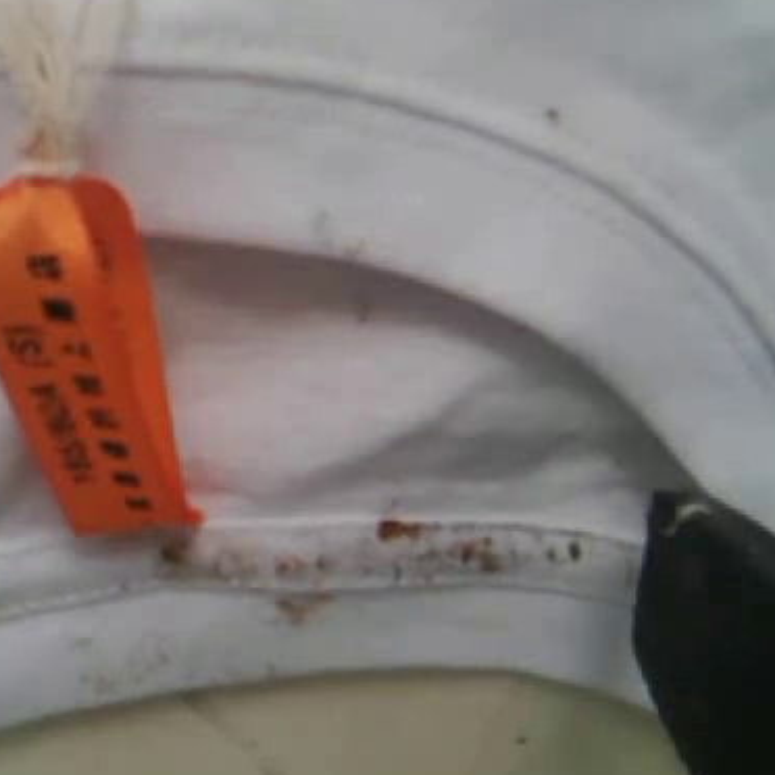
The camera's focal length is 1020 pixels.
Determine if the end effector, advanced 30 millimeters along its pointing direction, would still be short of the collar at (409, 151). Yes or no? no
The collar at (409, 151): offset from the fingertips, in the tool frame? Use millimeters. 17 right, then 46 up, then 12 forward
